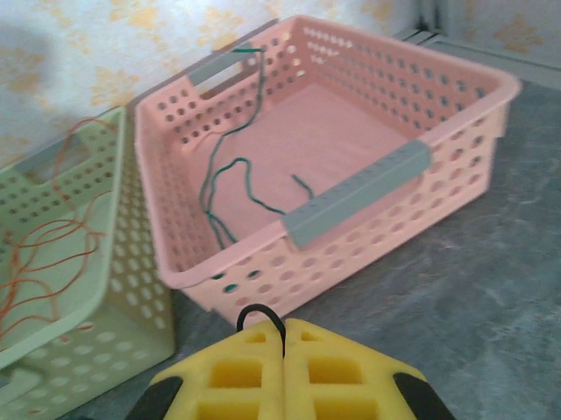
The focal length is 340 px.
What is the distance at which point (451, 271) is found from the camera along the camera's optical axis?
0.205 meters

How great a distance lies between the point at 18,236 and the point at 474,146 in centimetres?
49.1

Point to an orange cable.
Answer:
(44, 254)

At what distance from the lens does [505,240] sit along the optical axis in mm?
206

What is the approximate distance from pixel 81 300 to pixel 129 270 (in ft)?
0.412

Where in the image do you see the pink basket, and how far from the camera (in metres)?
(368, 187), 0.163 metres

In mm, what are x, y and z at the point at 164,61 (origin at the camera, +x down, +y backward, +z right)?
(-172, -402, -141)

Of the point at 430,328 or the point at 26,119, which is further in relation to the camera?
the point at 26,119

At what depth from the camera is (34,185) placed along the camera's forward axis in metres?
0.400

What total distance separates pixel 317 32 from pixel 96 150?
0.283m

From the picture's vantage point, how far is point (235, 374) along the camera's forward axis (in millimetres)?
73

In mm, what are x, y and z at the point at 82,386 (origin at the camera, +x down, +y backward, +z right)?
(114, -215, -127)

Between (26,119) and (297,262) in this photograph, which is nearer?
(297,262)

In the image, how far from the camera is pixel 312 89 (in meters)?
0.418

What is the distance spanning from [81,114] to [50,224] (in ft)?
0.469

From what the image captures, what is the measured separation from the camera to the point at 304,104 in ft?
1.314

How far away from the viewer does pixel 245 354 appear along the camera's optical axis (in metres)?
0.072

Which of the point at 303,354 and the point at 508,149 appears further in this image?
the point at 508,149

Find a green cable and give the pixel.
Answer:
(214, 182)

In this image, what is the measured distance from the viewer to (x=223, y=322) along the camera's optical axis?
0.237 m
